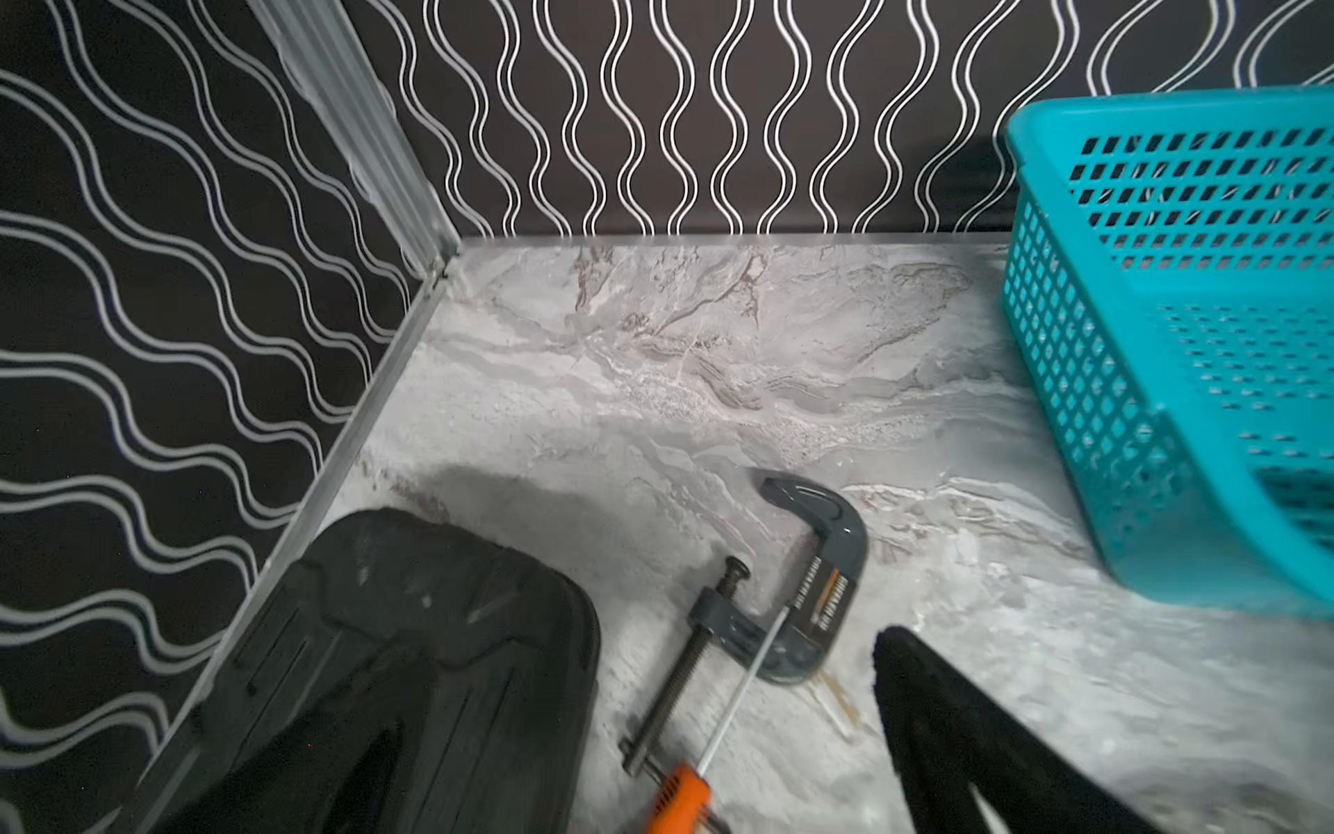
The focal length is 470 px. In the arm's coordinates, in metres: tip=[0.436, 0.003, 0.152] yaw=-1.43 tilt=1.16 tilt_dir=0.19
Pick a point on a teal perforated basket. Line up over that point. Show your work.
Teal perforated basket: at (1082, 376)
Going straight down, the gripper lands at: (692, 737)
Gap right in the picture ≈ 0.196 m
Gap up in the picture ≈ 0.126 m
Picture right, in the arm's axes = (cos(yaw), sin(yaw)) = (cos(-1.43), sin(-1.43)) = (0.140, -0.990)
Picture up, in the arm's axes = (-sin(yaw), cos(yaw)) = (0.990, 0.140)
Move = gap right · picture right + gap up · picture up = 0.196 · (0.140, -0.990) + 0.126 · (0.990, 0.140) = (0.152, -0.176) m
New position = tip + move = (0.436, 0.003) + (0.152, -0.176) = (0.588, -0.173) m
Distance to move = √(0.152² + (-0.176)²) = 0.233 m
Lined up already (within 0.02 m)? 0.233 ≥ 0.02, so no
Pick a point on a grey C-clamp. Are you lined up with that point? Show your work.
Grey C-clamp: at (815, 577)
Going straight down, the gripper lands at: (692, 737)
Gap right in the picture ≈ 0.064 m
Gap up in the picture ≈ 0.059 m
Picture right, in the arm's axes = (cos(yaw), sin(yaw)) = (cos(-1.43), sin(-1.43)) = (0.140, -0.990)
Picture up, in the arm's axes = (-sin(yaw), cos(yaw)) = (0.990, 0.140)
Move = gap right · picture right + gap up · picture up = 0.064 · (0.140, -0.990) + 0.059 · (0.990, 0.140) = (0.067, -0.055) m
New position = tip + move = (0.436, 0.003) + (0.067, -0.055) = (0.503, -0.052) m
Distance to move = √(0.067² + (-0.055)²) = 0.087 m
Lined up (within 0.02 m)? 0.087 ≥ 0.02, so no
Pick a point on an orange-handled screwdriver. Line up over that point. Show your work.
Orange-handled screwdriver: at (678, 794)
Going straight down, the gripper lands at: (692, 737)
Gap right in the picture ≈ -0.005 m
Gap up in the picture ≈ -0.019 m
Picture right, in the arm's axes = (cos(yaw), sin(yaw)) = (cos(-1.43), sin(-1.43)) = (0.140, -0.990)
Picture up, in the arm's axes = (-sin(yaw), cos(yaw)) = (0.990, 0.140)
Move = gap right · picture right + gap up · picture up = -0.005 · (0.140, -0.990) + (-0.019) · (0.990, 0.140) = (-0.020, 0.002) m
New position = tip + move = (0.436, 0.003) + (-0.020, 0.002) = (0.416, 0.005) m
Distance to move = √((-0.020)² + 0.002²) = 0.02010 m
Lined up already (within 0.02 m)? 0.02010 ≥ 0.02, so no
